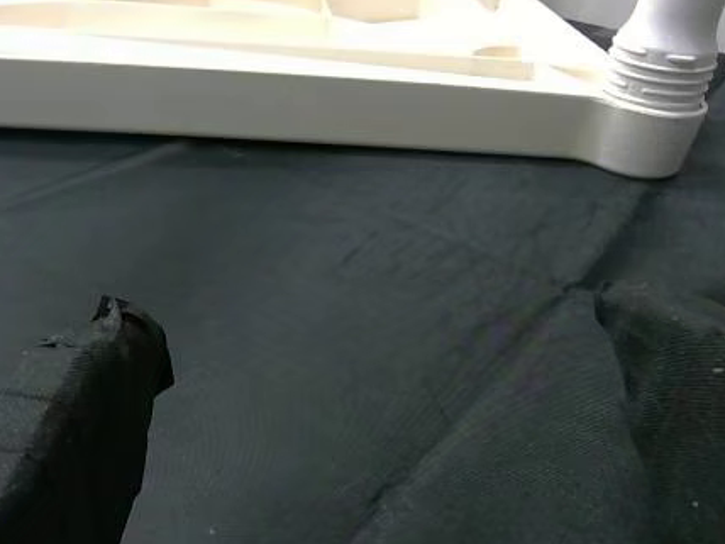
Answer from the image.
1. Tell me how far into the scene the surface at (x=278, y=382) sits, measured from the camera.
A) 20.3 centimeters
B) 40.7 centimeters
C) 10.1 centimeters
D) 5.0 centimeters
A
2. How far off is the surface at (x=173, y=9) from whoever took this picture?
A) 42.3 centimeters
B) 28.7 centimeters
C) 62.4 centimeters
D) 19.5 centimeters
A
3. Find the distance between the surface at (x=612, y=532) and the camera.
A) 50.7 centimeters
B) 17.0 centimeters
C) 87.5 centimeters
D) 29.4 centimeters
B
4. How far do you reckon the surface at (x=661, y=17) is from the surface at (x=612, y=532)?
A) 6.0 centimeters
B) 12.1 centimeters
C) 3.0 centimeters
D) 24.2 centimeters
D
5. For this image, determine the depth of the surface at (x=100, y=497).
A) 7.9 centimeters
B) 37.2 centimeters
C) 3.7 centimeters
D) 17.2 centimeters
A
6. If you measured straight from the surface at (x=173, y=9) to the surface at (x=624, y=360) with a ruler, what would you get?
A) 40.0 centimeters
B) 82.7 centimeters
A
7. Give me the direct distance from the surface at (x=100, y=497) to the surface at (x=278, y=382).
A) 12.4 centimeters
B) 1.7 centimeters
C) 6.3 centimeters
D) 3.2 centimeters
A
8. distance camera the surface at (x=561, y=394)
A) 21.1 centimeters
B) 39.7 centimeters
A
